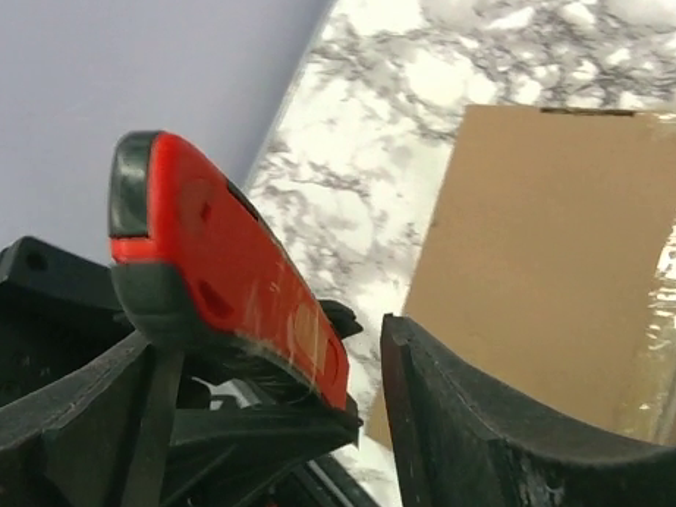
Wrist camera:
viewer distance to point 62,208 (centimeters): 62.5
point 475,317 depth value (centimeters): 39.5
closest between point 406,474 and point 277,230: point 406,474
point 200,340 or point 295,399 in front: point 200,340
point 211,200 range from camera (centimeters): 12.0
